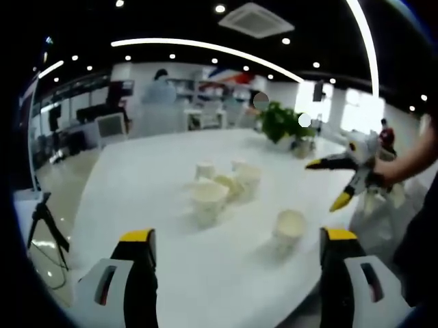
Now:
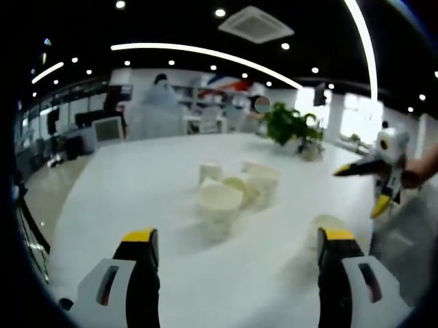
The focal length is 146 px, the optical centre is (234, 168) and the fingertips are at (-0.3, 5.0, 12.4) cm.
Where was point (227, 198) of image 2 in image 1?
[214, 194]
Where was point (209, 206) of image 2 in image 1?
[199, 200]
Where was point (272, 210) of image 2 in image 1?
[253, 204]
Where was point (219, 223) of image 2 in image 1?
[208, 211]
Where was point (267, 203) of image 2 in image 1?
[250, 198]
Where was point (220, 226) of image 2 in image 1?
[209, 214]
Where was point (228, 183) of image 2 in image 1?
[218, 180]
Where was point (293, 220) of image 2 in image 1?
[270, 212]
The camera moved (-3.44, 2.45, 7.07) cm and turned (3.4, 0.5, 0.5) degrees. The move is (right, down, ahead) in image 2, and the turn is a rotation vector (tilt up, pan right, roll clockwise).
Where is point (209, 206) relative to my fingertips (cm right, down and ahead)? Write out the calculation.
Same point in image 1: (199, 200)
Lens distortion: small
With the camera's turn undone = (199, 200) rotated by (-3.4, -0.5, -0.5) degrees = (197, 210)
Disparity in x = 197 - 209 = -12 px
Pixels from centre = 197 - 234 = -37 px
Depth = (focal length × move right - pixels from centre × move ahead) / disparity = (146 × (-3.44) - (-37) × 7.07) / (-12) = (-502.24 - (-261.59)) / (-12) = -240.65 / (-12) = 20.1 cm
Right of the camera ≈ -3.6 cm
Down from the camera ≈ 5.5 cm
From the fingertips = (right, down, depth) - fingertips = (-3.6, 5.5, 20.1) - (-0.3, 5.0, 12.4) = (-3.3, 0.5, 7.7) cm
Between the fingers? no
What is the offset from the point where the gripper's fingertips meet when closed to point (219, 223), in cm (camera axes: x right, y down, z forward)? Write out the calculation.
Same point in image 1: (208, 211)
Lens distortion: too large to triangulate
Depth ≈ 21.2 cm
Right of the camera ≈ -2.3 cm
Down from the camera ≈ 8.4 cm
From the fingertips = (right, down, depth) - fingertips = (-2.3, 8.4, 21.2) - (-0.3, 5.0, 12.4) = (-2.0, 3.4, 8.8) cm
Between the fingers? no
